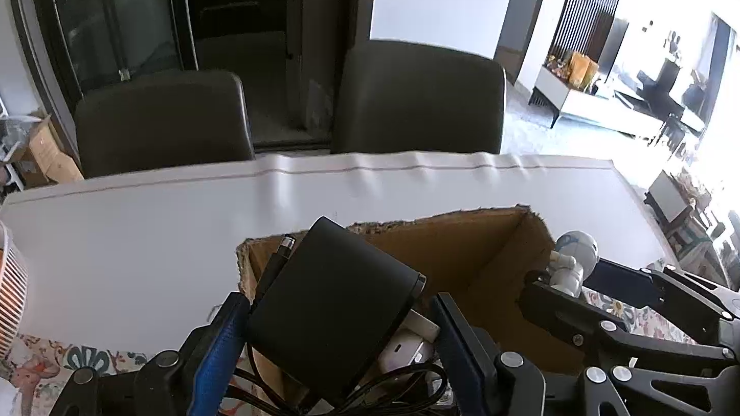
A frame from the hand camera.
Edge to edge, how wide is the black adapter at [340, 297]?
4.1 centimetres or so.
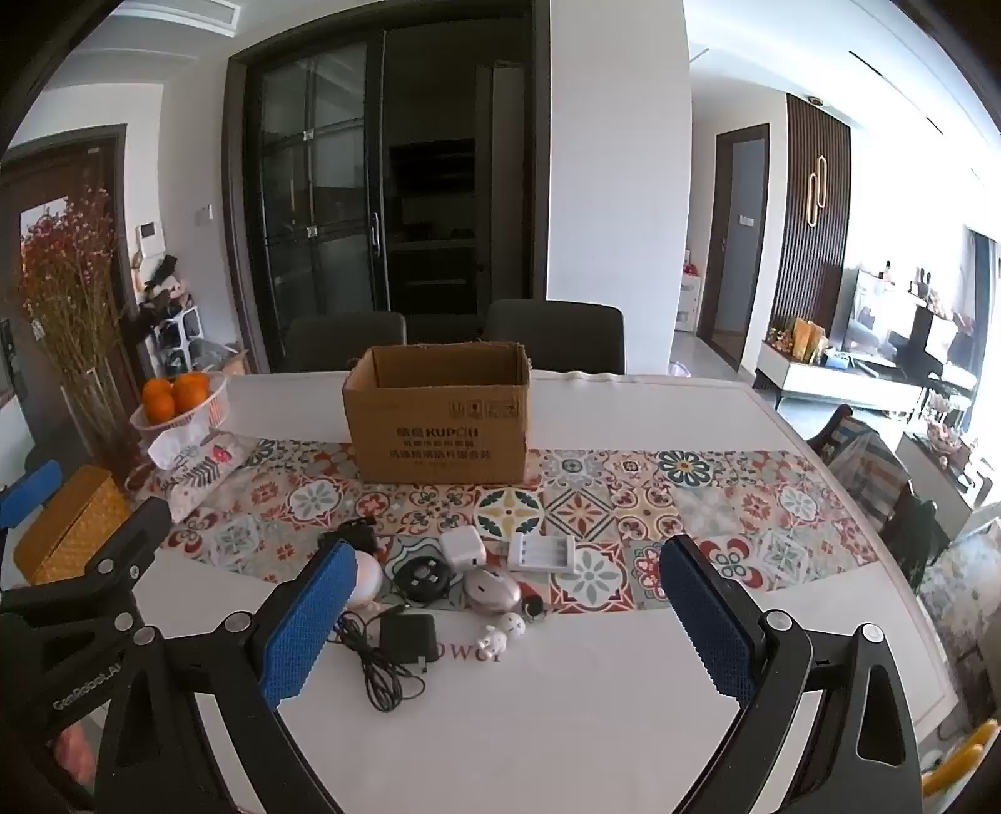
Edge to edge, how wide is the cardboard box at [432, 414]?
22.5 centimetres or so.
